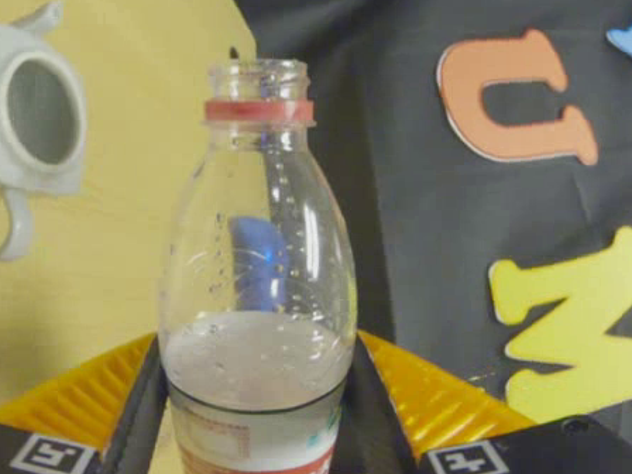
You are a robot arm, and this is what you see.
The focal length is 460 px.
The spot at pixel x=514, y=397 closer than 15 inches to the lens? Reply YES or NO. -> NO
How far apart, point to point, are the spot at pixel x=295, y=395 and the spot at pixel x=546, y=226? No need to be exact. -> It comes to 26 inches.
How far does the spot at pixel x=153, y=421 sit from the spot at pixel x=330, y=19? No need to be exact. -> About 35 inches, straight-line.
